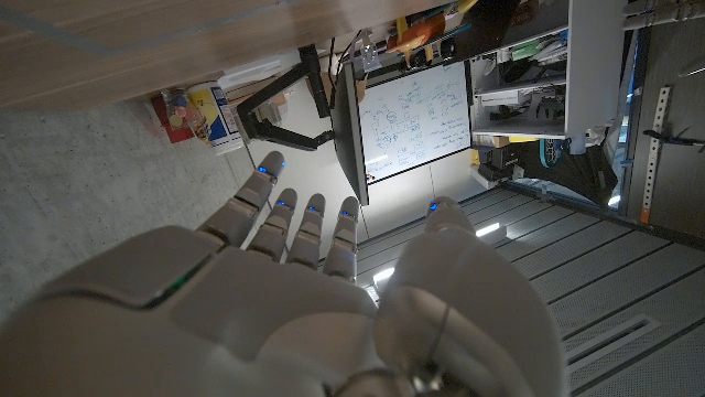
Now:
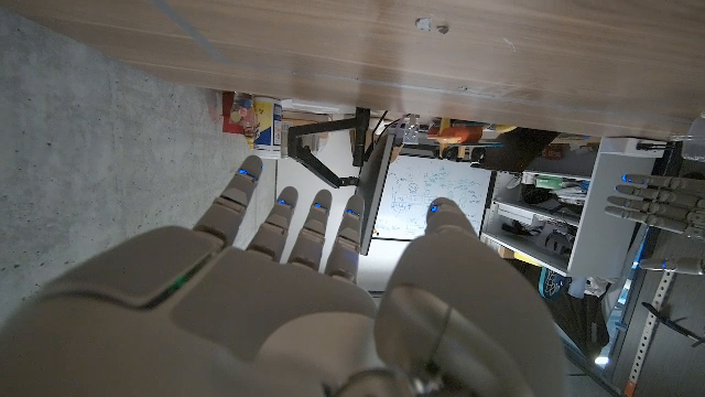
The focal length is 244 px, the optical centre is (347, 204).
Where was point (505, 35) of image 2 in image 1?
out of view
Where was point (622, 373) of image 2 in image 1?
[636, 204]
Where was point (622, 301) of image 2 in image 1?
[623, 139]
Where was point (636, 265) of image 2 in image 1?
[630, 97]
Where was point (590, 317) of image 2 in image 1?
[596, 166]
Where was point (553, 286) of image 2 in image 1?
[554, 153]
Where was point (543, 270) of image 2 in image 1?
[541, 142]
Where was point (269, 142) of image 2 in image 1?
[224, 133]
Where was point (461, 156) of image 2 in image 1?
[429, 58]
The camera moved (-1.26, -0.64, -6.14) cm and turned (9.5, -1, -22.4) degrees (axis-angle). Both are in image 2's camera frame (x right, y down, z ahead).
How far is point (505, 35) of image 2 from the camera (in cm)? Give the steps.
Same point in image 1: out of view, so can't triangulate
Estimated depth: about 24.9 cm
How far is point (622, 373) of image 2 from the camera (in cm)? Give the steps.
Same point in image 1: (636, 204)
Lens distortion: small, but non-square pixels can throw off triangulation
Estimated depth: about 176.8 cm
